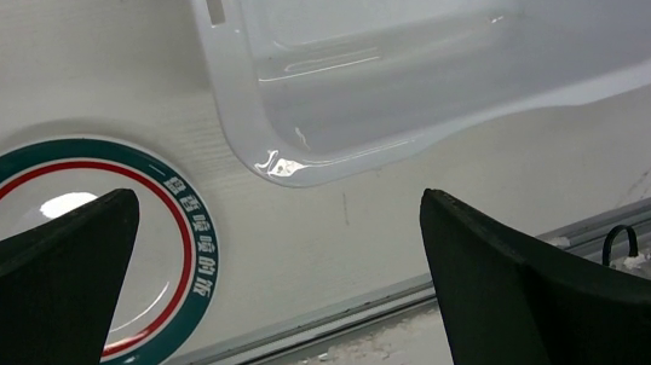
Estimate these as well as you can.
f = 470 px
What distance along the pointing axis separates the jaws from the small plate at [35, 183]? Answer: 4.1in in the pointing direction.
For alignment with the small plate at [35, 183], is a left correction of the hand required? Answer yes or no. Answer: Yes
